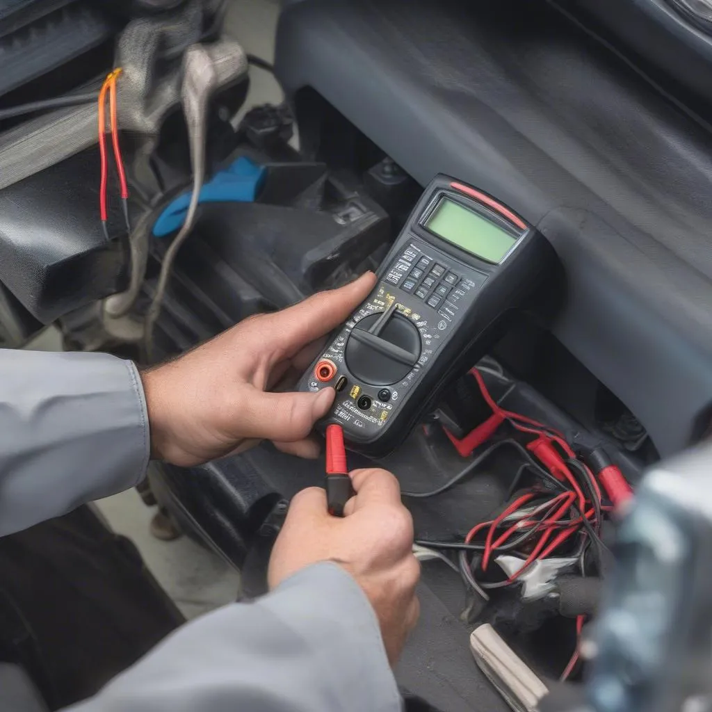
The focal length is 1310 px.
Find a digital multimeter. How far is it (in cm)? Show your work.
Position in the image: (427, 312)
Endpoints: (344, 432), (506, 207)
Apparent span = √((506 − 344)² + (432 − 207)²) = 277 px
Real span ≈ 18.9 cm
Distance = focal length × real span / apparent span = 1310 × 18.9 / 277 = 89.4 cm
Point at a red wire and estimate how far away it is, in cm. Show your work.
Position in the image: (103, 151)
Endpoints: (103, 220), (109, 76)
Apparent span = √((109 − 103)² + (220 − 76)²) = 144 px
Real span ≈ 10.6 cm
Distance = focal length × real span / apparent span = 1310 × 10.6 / 144 = 96.4 cm
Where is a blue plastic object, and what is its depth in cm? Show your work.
Position in the image: (215, 191)
Endpoints: (153, 227), (264, 167)
Apparent span = √((264 − 153)² + (227 − 167)²) = 126 px
Real span ≈ 10.2 cm
Distance = focal length × real span / apparent span = 1310 × 10.2 / 126 = 106.0 cm
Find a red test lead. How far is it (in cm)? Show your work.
Position in the image: (336, 472)
Endpoints: (334, 425), (338, 516)
Apparent span = √((338 − 334)² + (516 − 425)²) = 91 px
Real span ≈ 5.9 cm
Distance = focal length × real span / apparent span = 1310 × 5.9 / 91 = 84.9 cm
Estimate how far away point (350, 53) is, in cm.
97.7
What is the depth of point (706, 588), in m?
0.559
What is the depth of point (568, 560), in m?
0.887
